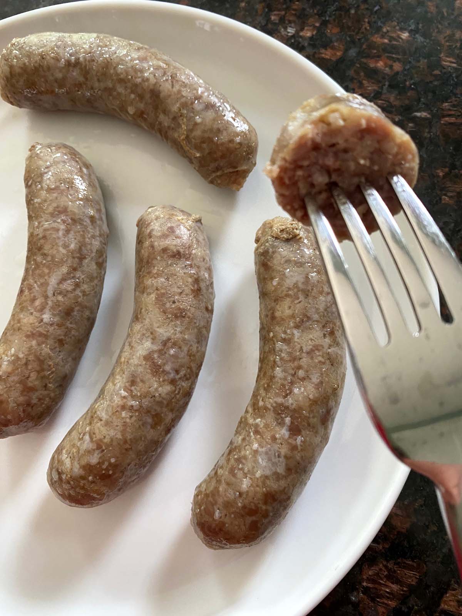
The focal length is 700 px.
How far is point column 310, row 339 from me, looking through this camera?
a) 13.9 cm
b) 20.2 cm
b) 20.2 cm

What's the camera's distance to the fork tine near column 342, row 286?
a) 16.2 cm
b) 8.3 cm
a) 16.2 cm

camera to point column 164, row 380 distance pls
a) 43.7 cm
b) 91.7 cm
c) 20.8 cm
c) 20.8 cm

How far into the scene is the curved sausage near column 278, row 395, counting from the camera?
a) 20.1 cm
b) 8.4 cm
c) 5.4 cm
d) 13.0 cm
a) 20.1 cm

Point column 159, row 306 — depth?
a) 21.2 cm
b) 12.7 cm
a) 21.2 cm

From where this photo was taken, how far away is point column 128, row 71?
a) 22.9 cm
b) 11.2 cm
a) 22.9 cm

